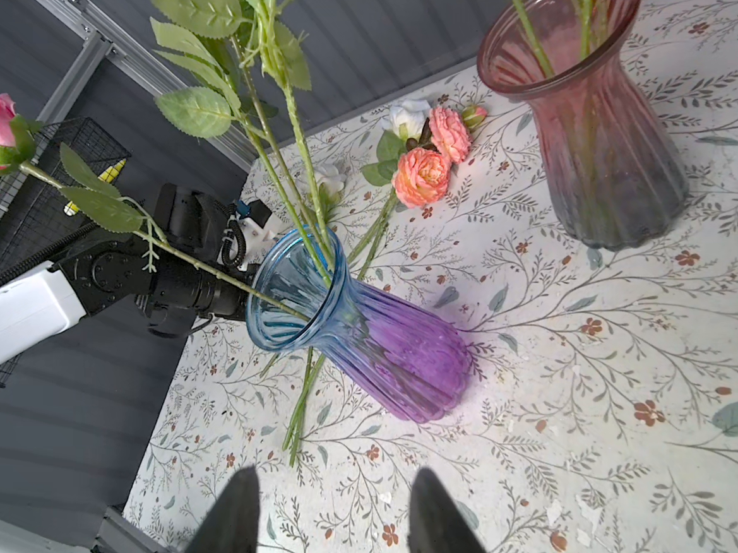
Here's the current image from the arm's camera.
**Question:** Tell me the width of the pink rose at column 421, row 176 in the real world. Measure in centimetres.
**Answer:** 7.1 cm

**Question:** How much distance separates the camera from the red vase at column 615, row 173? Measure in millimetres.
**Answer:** 322 mm

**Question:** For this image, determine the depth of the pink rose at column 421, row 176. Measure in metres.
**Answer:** 0.552 m

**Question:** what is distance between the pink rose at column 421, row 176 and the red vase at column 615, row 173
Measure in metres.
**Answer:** 0.253 m

